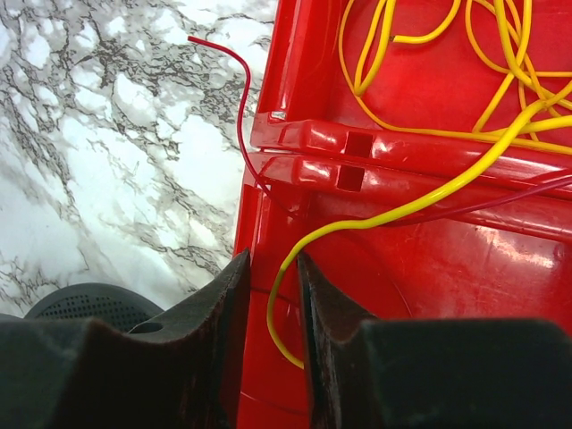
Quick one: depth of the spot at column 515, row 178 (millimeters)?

Roughly 95 millimeters.

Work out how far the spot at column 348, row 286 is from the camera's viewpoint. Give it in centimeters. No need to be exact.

That's 17 centimeters.

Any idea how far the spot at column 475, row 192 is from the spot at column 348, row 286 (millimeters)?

roughly 88 millimeters

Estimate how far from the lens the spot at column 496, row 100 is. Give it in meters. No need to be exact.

0.15 meters or so.

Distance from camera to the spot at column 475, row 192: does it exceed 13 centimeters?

No.

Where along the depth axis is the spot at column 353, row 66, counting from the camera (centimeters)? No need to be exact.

17 centimeters from the camera.

